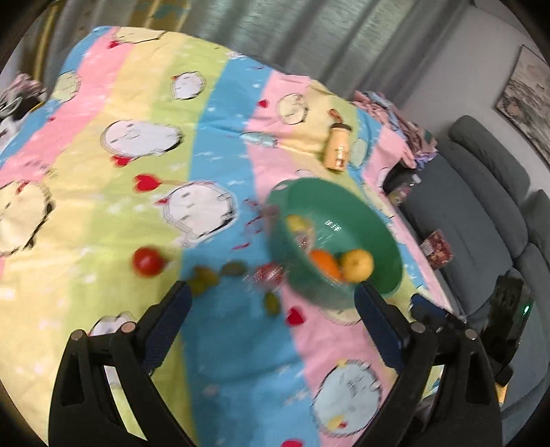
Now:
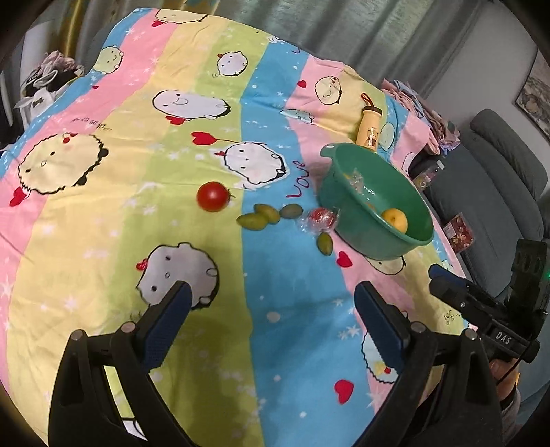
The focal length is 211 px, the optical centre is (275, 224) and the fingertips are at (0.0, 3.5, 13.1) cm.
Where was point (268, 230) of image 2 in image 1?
[208, 293]
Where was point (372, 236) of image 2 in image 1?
[325, 294]
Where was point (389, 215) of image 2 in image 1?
[349, 259]
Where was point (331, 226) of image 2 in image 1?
[279, 282]
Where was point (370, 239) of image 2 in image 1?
[323, 296]
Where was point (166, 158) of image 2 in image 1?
[106, 213]
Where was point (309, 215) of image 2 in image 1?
[255, 271]
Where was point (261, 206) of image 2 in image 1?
[198, 268]
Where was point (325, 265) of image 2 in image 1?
[270, 328]
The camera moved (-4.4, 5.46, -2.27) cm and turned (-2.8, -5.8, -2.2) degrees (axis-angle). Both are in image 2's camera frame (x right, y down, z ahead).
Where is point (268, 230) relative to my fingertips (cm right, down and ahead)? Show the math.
Match in image 1: (208, 293)
Lens distortion: too large to triangulate
Estimated depth ≈ 23.8 cm
Right of the camera = (x - centre x) · depth / focal length = (268 - 275) · 23.8 / 211 = -0.8 cm
Down from the camera = (y - centre y) · depth / focal length = (230 - 224) · 23.8 / 211 = 0.7 cm
From the fingertips = (right, down, depth) - fingertips = (-0.8, 0.7, 23.8) - (0.0, 3.5, 13.1) = (-0.8, -2.8, 10.7) cm
Between the fingers? no
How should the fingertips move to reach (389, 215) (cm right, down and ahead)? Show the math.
Match in image 1: (349, 259)
Lens distortion: too large to triangulate
Estimated depth ≈ 29.8 cm
Right of the camera ≈ 17.9 cm
Down from the camera ≈ -1.5 cm
From the fingertips = (right, down, depth) - fingertips = (17.9, -1.5, 29.8) - (0.0, 3.5, 13.1) = (17.9, -5.0, 16.7) cm
Between the fingers? no
